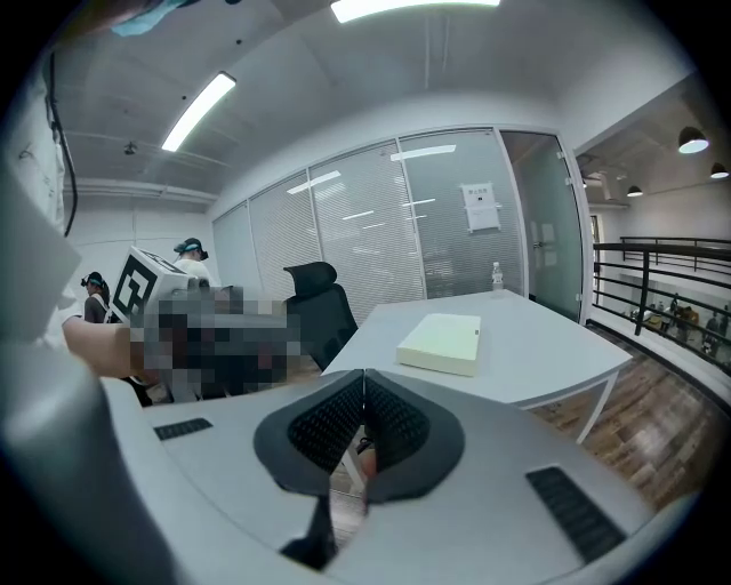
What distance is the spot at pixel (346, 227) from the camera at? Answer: 182.3 centimetres
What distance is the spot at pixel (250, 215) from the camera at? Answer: 216.1 centimetres
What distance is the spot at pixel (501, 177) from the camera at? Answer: 130.1 centimetres
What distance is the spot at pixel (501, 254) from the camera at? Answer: 146.5 centimetres
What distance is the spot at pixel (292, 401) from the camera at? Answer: 6.6 centimetres
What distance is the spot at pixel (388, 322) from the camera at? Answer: 93.1 centimetres
